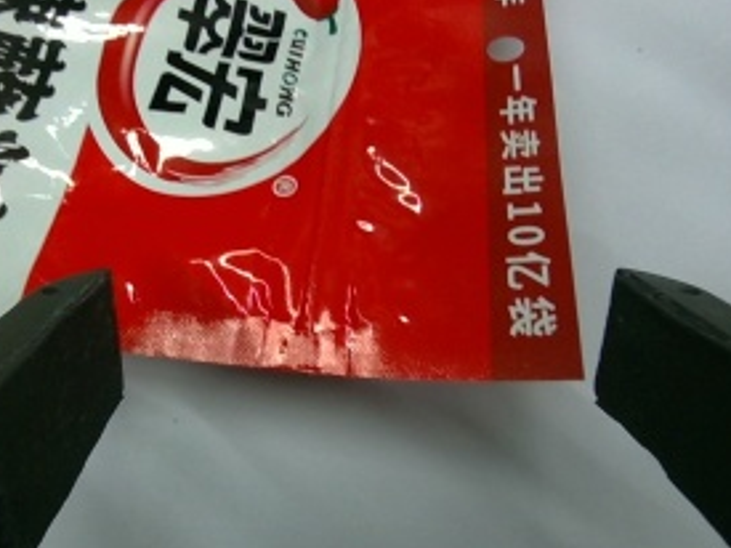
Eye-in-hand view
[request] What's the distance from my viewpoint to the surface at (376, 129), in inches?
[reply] 4.9 inches
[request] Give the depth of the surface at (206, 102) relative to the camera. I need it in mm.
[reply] 130 millimetres
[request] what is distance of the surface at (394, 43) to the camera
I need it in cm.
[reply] 13.7 centimetres
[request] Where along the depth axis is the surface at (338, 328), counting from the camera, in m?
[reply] 0.105 metres
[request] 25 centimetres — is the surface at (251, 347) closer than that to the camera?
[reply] Yes
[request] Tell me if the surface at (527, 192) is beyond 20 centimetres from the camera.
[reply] No
